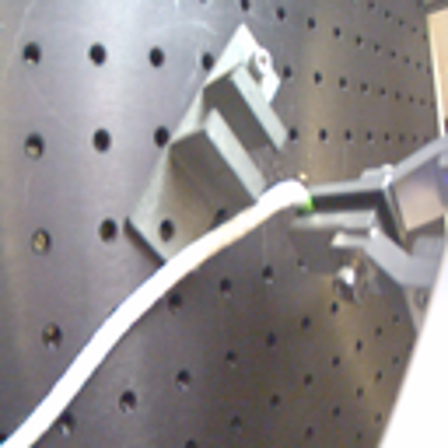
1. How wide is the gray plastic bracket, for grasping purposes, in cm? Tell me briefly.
Best guess: 3 centimetres.
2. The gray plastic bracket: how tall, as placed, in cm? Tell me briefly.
Its top is 3 centimetres up.
